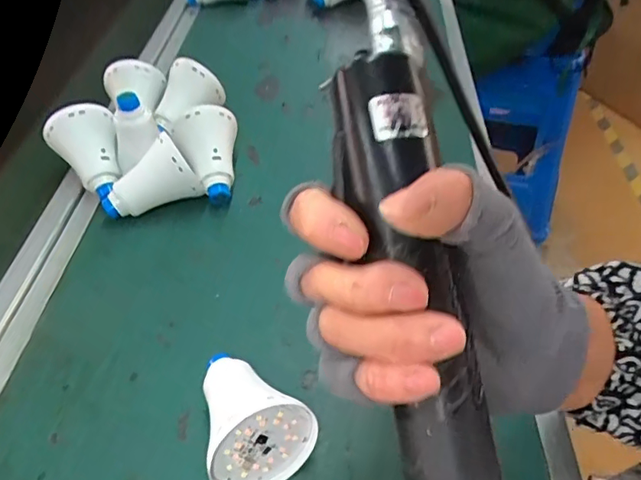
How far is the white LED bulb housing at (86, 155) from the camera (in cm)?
48.5
